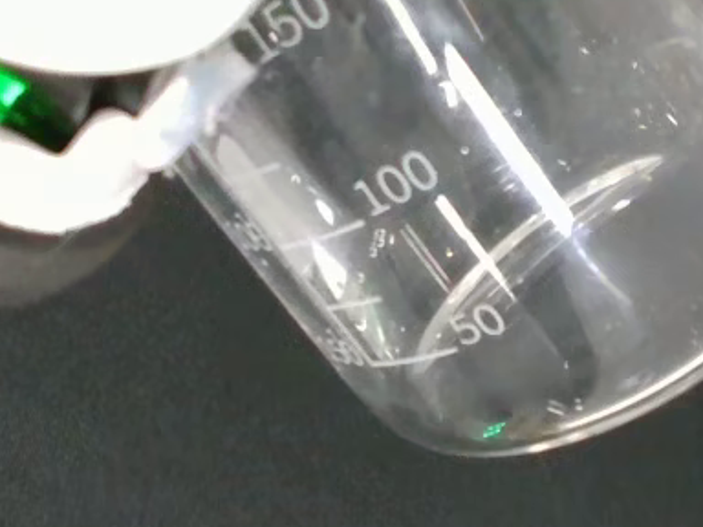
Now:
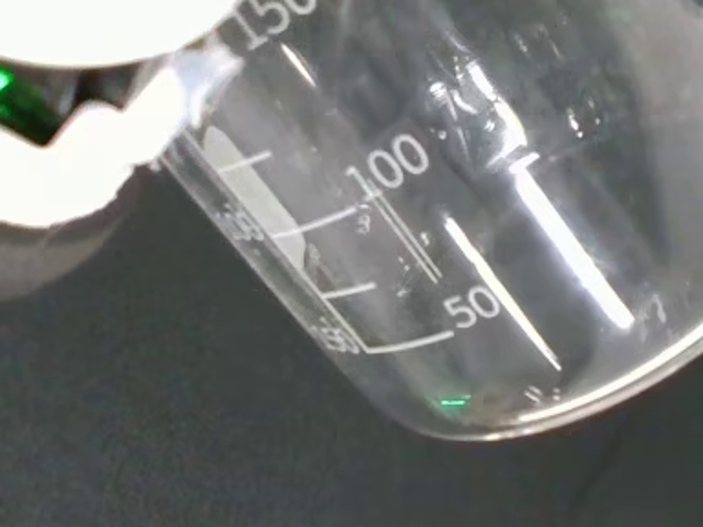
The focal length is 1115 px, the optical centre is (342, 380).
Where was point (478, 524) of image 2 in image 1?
out of view
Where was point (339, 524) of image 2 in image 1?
out of view
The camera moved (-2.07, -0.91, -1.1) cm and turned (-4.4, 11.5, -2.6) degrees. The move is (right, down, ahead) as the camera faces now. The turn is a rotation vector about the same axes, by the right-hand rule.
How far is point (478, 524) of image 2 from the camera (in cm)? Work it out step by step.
In image 1: out of view, so can't triangulate
Estimated depth ~ 34.6 cm
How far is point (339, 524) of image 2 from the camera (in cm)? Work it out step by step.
In image 1: out of view, so can't triangulate
Estimated depth ~ 32.3 cm
